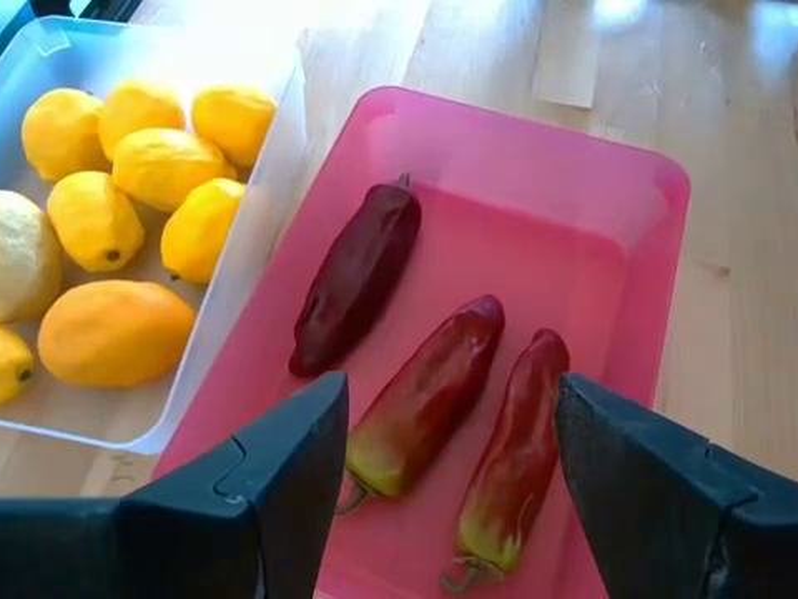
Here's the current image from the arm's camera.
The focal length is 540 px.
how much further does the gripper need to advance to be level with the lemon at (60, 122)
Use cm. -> Approx. 26 cm.
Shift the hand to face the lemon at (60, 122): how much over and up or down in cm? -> Left: 23 cm and up: 5 cm.
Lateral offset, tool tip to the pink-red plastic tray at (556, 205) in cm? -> Right: 8 cm.
